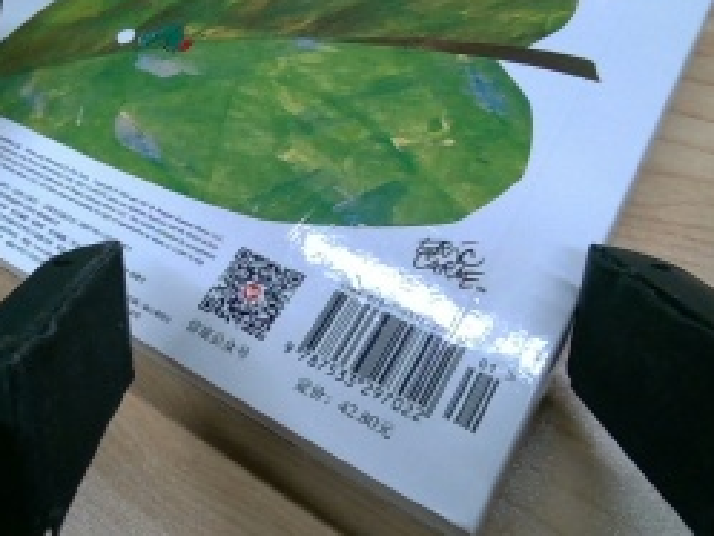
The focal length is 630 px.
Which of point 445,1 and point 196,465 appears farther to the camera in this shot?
point 445,1

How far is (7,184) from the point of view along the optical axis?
133 mm

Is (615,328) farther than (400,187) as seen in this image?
No

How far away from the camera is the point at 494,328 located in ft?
0.309

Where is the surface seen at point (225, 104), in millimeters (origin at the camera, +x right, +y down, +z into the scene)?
(-28, -35, 130)

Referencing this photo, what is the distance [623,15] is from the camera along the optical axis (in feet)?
0.468

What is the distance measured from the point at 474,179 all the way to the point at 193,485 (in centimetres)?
7.2

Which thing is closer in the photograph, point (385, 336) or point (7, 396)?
point (7, 396)

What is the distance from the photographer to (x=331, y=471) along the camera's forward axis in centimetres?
10.8

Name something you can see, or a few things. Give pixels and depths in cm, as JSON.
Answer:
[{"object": "book", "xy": [293, 101], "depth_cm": 12.7}]

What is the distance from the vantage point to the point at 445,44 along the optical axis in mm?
132

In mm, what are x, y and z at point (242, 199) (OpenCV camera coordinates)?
(-21, -12, 111)

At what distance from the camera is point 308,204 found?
108mm

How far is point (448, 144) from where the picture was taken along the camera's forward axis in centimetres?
11.3

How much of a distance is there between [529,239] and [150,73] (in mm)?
95

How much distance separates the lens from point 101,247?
0.278ft

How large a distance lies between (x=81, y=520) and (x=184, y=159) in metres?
0.070

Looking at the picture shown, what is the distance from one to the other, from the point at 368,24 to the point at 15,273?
93 mm
